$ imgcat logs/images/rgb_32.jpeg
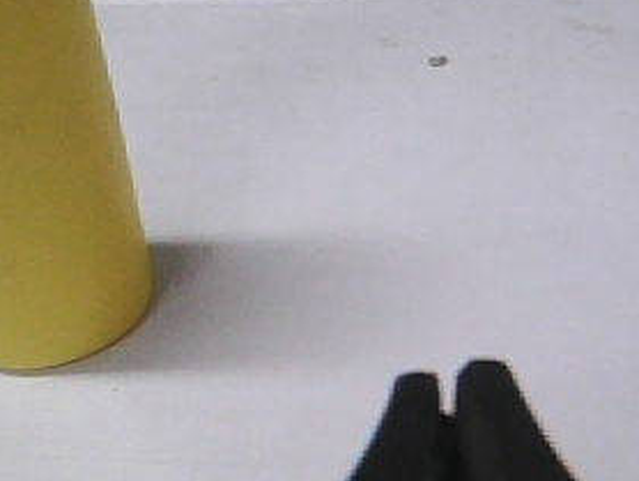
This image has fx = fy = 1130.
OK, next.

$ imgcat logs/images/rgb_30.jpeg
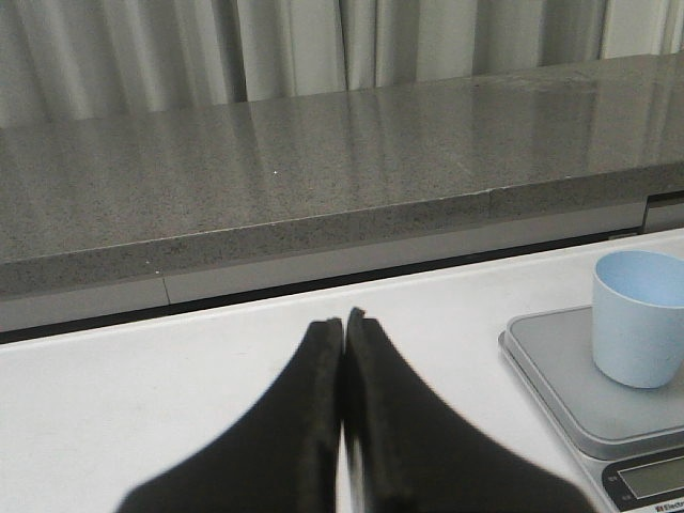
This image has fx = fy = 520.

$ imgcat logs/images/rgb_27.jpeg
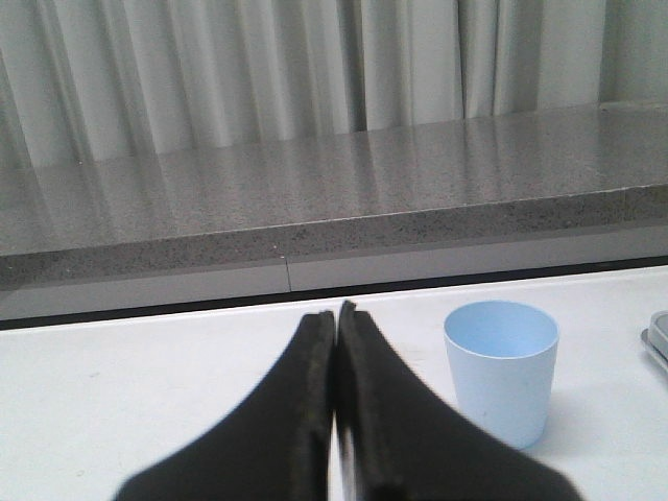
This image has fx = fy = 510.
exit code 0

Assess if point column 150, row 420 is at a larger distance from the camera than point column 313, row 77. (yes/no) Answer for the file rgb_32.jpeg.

No.

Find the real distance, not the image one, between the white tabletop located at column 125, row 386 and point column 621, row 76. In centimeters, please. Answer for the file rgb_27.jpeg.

About 117.5cm apart.

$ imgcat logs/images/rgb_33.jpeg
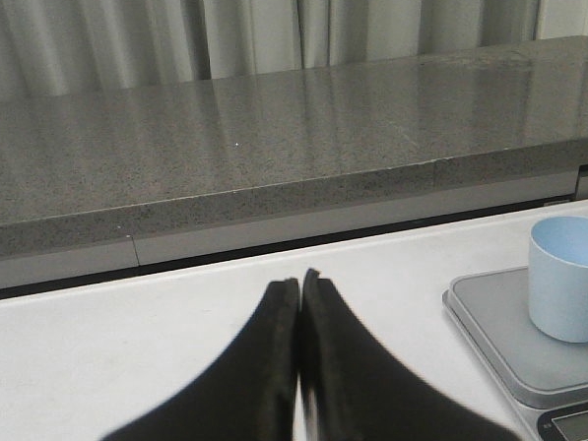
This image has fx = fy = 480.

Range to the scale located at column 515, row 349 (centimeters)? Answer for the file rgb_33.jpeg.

39.1cm.

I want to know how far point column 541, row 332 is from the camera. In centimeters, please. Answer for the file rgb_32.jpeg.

Around 35.2cm.

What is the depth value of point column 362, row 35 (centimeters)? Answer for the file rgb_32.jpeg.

Roughly 52.1cm.

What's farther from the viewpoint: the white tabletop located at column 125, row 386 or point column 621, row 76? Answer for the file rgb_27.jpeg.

Point column 621, row 76 is more distant.

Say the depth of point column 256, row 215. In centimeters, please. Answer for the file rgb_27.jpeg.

Maybe 61.5cm.

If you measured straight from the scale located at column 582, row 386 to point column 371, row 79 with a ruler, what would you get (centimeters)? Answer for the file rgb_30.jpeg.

~90.0cm

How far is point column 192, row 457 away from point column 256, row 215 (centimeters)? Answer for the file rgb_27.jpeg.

I'd say 56.0cm.

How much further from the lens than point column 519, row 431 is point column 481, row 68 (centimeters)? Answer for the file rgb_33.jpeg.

63.4cm, approximately.

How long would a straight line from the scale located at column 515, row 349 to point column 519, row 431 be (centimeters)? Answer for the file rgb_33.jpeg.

Close to 6.1cm.

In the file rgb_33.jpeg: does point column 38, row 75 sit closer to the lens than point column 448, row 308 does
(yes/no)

No.

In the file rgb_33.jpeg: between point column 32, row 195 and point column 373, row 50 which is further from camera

point column 373, row 50

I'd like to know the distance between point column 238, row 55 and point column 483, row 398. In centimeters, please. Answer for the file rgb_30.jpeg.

They're about 90.6cm apart.

